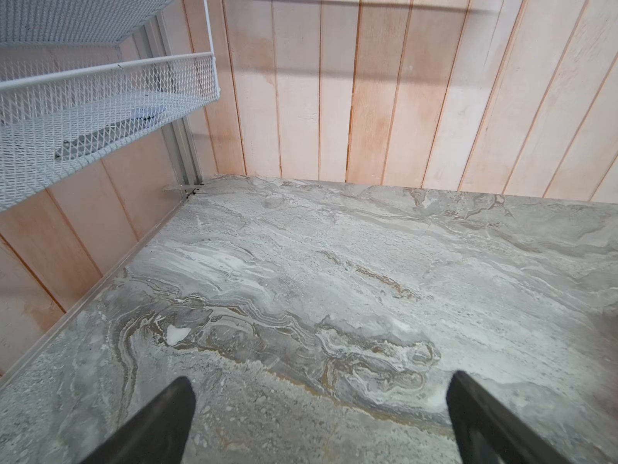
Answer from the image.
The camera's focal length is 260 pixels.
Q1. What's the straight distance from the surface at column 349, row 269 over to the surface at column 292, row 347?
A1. 10.6 cm

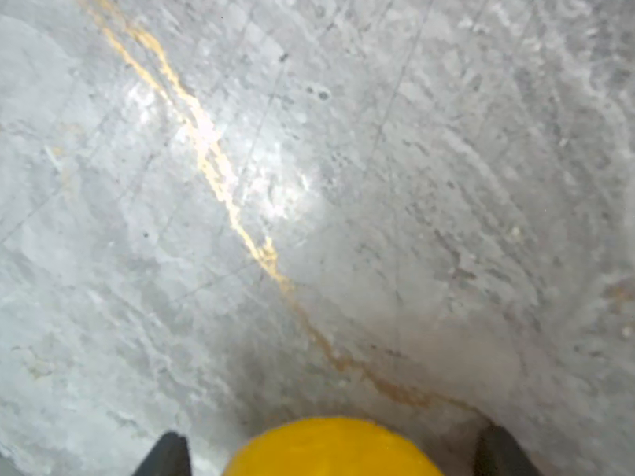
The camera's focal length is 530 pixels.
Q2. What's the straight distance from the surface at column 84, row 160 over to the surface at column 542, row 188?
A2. 8.5 cm

